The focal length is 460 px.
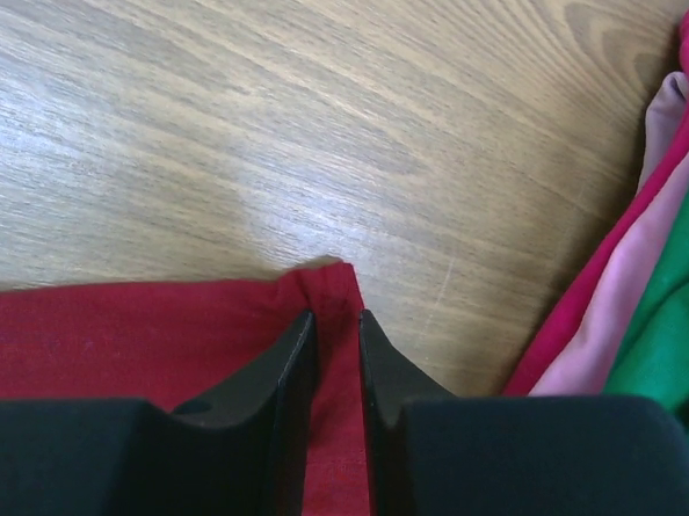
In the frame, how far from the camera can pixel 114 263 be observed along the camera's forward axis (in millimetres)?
137

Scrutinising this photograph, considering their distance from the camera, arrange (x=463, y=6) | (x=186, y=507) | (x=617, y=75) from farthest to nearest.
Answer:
(x=617, y=75) > (x=463, y=6) > (x=186, y=507)

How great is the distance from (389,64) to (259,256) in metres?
0.08

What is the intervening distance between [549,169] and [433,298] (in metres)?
0.07

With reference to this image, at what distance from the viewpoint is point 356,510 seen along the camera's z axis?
172 mm

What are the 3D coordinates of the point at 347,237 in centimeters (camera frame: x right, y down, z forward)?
(0.1, -0.7, 15.9)

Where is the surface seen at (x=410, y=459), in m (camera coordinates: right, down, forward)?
(0.005, 0.015, 0.033)

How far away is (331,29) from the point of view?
0.474 feet

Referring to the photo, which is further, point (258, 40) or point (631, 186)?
point (631, 186)

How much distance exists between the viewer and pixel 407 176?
0.534 feet

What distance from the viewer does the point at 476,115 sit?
0.17 meters

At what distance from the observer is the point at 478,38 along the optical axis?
16.2 cm

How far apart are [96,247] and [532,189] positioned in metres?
0.16

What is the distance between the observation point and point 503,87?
0.552ft

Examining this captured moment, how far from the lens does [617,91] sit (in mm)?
186

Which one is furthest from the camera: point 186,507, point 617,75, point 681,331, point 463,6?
point 617,75

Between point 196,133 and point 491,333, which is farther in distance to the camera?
point 491,333

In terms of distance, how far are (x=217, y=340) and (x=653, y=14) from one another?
0.21 meters

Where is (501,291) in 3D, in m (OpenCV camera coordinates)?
(0.065, 0.014, 0.186)

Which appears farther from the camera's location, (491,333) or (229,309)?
(491,333)

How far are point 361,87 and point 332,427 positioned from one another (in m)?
0.12

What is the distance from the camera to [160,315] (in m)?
0.14

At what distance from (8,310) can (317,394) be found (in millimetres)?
95
